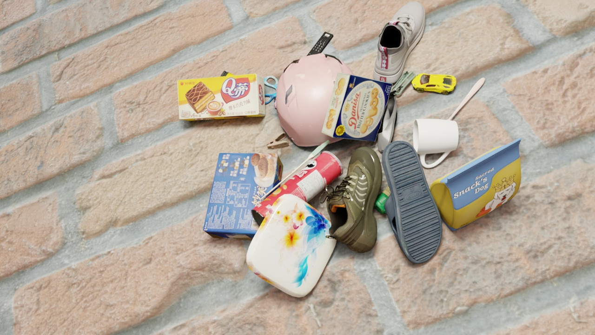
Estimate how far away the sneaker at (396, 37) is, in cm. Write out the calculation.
Opposite edges: (417, 2), (376, 80)
Real size parallel to the image plane ≈ 22.9 cm
Size in pixels = √((417 − 376)² + (80 − 2)²) = 88 px
Focal length ≈ 430 px
Distance = focal length × real size / size in pixels = 430 × 22.9 / 88 = 111.9 cm
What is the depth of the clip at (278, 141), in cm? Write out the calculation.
Opposite edges: (267, 148), (288, 140)
Real size parallel to the image plane ≈ 5.7 cm
Size in pixels = √((288 − 267)² + (148 − 140)²) = 22 px
Distance = focal length × real size / size in pixels = 430 × 5.7 / 22 = 111.4 cm
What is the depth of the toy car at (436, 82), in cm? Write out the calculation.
Opposite edges: (411, 82), (455, 85)
Real size parallel to the image plane ≈ 11.3 cm
Size in pixels = √((455 − 411)² + (85 − 82)²) = 44 px
Distance = focal length × real size / size in pixels = 430 × 11.3 / 44 = 110.4 cm
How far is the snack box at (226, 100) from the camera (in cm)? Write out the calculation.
Opposite edges: (178, 99), (264, 94)
Real size parallel to the image plane ≈ 23.6 cm
Size in pixels = √((264 − 178)² + (99 − 94)²) = 86 px
Distance = focal length × real size / size in pixels = 430 × 23.6 / 86 = 118.0 cm
